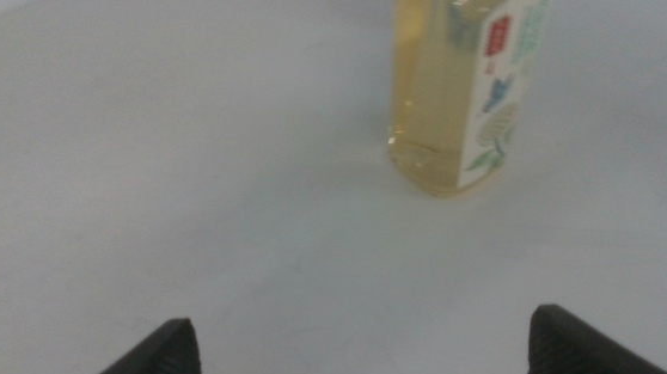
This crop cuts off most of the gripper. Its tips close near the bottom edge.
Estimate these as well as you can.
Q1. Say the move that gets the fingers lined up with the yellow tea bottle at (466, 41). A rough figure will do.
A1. 2 inches right, 2 inches up.

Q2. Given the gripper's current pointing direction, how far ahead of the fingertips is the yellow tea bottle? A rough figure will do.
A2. About 6 inches.

